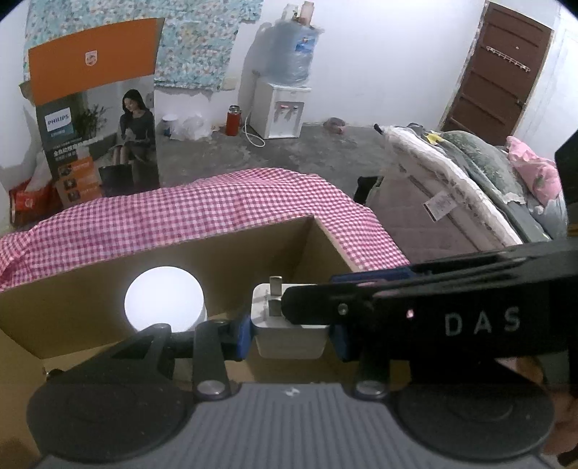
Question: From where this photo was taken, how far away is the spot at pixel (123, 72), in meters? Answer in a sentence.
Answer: In this image, the depth of the spot at pixel (123, 72) is roughly 0.600 m.

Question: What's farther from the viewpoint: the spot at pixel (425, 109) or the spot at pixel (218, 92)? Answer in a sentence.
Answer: In this photo, of the spot at pixel (425, 109) and the spot at pixel (218, 92), the more distant one is the spot at pixel (425, 109).

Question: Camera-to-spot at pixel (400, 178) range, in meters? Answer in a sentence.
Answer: The depth at the spot at pixel (400, 178) is 0.625 m.

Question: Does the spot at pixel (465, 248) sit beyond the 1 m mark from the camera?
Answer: No

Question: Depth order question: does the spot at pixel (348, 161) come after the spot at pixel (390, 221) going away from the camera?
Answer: Yes

